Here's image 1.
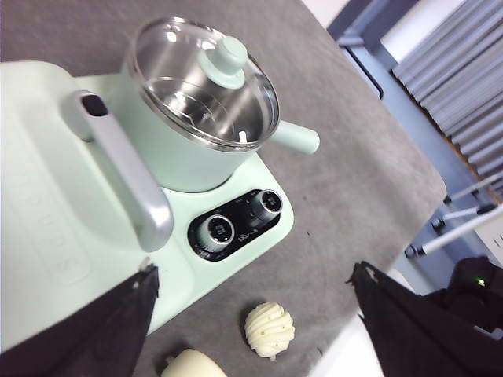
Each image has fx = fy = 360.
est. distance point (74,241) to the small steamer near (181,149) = 11 cm
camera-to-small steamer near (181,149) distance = 32 cm
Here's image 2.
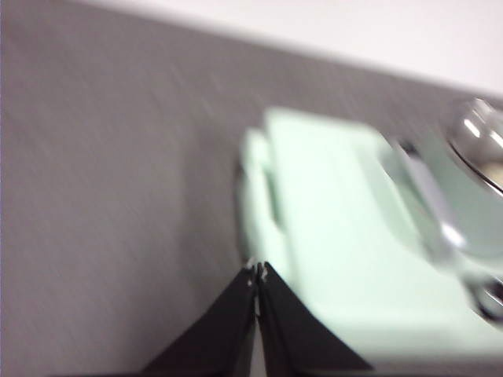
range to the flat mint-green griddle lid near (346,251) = 31 cm
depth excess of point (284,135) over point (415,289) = 10 cm
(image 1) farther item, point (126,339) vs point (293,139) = point (293,139)
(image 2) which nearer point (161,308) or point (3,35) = point (161,308)
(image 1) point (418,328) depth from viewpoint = 8 cm
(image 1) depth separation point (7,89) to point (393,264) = 31 cm
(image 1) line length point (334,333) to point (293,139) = 26 cm
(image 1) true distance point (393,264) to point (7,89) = 57 cm
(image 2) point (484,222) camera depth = 37 cm
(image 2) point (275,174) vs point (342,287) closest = point (342,287)
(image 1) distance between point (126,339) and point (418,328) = 8 cm
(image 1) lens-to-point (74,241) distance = 26 cm
